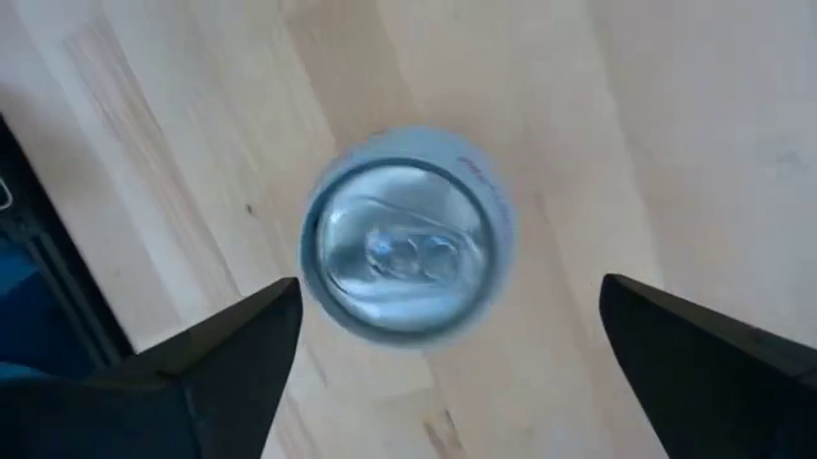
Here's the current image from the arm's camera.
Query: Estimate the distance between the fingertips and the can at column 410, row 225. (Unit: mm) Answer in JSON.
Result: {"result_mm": 22}
